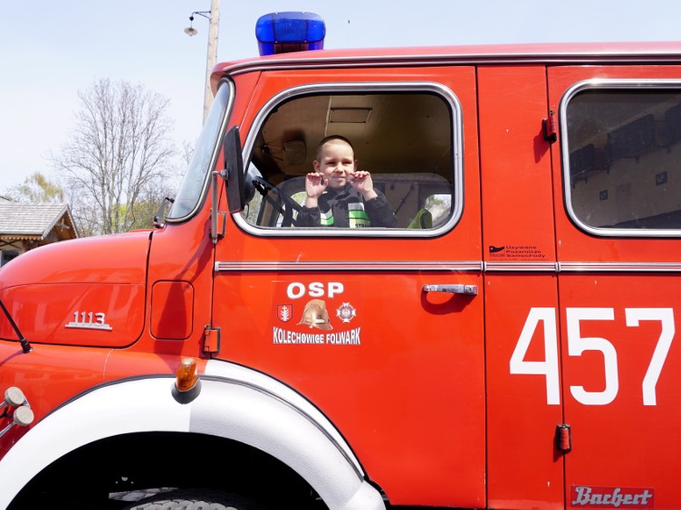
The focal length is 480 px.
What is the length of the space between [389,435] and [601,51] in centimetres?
180

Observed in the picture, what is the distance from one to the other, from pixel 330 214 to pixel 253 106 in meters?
0.58

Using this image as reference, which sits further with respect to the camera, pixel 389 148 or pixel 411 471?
pixel 389 148

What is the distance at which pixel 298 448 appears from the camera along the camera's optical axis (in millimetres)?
1716

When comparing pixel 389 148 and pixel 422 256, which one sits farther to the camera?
pixel 389 148

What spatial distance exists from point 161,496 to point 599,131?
2278mm

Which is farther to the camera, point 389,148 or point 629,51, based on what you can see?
point 389,148

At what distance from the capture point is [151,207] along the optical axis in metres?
20.8

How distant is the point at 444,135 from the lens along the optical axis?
2.23 m

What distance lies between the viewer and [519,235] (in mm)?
1943

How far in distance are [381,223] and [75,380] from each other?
1.39 m

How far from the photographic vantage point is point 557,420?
1.83m

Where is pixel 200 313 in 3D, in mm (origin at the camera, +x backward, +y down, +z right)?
(-1937, 238, -570)

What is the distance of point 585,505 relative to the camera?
5.96 feet

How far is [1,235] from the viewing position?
1769 cm

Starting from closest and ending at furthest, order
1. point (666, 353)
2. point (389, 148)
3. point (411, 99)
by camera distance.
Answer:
point (666, 353) → point (411, 99) → point (389, 148)

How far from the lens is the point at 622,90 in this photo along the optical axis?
2.04 m

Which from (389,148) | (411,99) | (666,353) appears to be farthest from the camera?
(389,148)

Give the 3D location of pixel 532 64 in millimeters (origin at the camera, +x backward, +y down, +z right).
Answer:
(-2054, -807, 813)

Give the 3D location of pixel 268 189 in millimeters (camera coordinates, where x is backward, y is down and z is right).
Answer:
(-2411, -331, -364)

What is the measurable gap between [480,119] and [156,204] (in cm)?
2044

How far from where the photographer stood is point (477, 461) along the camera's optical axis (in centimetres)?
184

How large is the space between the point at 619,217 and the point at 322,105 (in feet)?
4.45
